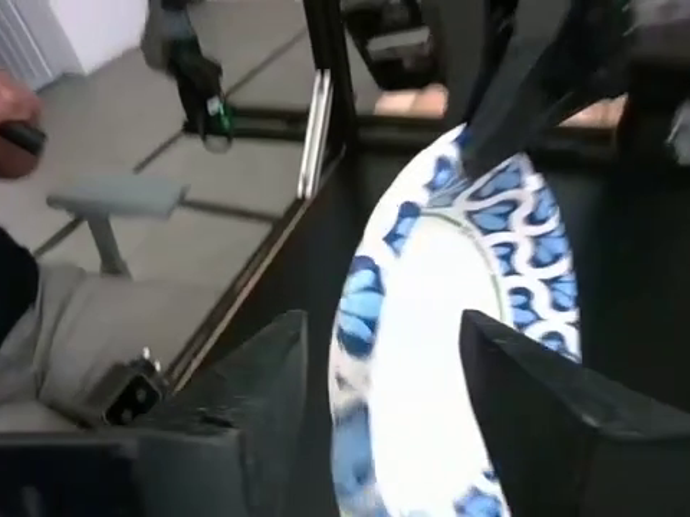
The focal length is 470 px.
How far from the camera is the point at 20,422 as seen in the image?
0.569 m

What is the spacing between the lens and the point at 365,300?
124mm

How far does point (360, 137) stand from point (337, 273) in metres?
0.247

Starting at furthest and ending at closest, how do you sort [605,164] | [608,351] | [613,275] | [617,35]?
[605,164] > [613,275] > [608,351] > [617,35]

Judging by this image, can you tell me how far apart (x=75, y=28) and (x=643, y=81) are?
3.545m

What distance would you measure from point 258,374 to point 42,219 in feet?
8.254

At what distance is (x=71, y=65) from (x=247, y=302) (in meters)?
3.473

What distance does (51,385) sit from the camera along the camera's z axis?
615 mm

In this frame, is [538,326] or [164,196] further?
[164,196]

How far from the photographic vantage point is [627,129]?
50.8 centimetres

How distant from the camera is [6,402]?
1.931 ft

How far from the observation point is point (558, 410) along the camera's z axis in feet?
0.214

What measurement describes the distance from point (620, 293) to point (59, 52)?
3.692m

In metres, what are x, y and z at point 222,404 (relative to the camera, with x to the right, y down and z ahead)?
(-0.017, 0.020, 0.065)

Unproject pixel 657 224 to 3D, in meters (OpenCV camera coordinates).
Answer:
(0.308, -0.033, 0.455)

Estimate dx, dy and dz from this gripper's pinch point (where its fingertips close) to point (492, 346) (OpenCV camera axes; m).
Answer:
(0.016, -0.003, -0.024)

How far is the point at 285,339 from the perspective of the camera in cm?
8.9

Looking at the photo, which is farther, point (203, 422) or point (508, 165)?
point (508, 165)

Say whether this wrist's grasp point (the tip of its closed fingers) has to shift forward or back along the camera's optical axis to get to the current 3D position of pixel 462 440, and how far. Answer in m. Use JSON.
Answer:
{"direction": "forward", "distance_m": 0.054}

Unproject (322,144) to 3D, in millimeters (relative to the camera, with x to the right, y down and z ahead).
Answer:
(-28, -143, 587)

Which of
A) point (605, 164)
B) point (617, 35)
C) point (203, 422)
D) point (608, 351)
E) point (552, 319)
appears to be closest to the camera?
point (203, 422)

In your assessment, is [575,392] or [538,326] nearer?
[575,392]

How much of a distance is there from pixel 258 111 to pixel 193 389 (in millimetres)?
721

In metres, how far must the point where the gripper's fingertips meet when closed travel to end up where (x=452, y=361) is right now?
0.067

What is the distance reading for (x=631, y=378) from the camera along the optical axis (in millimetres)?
344

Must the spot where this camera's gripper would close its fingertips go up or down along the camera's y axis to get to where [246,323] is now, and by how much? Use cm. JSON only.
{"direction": "down", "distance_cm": 4.3}

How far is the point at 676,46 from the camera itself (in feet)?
1.382
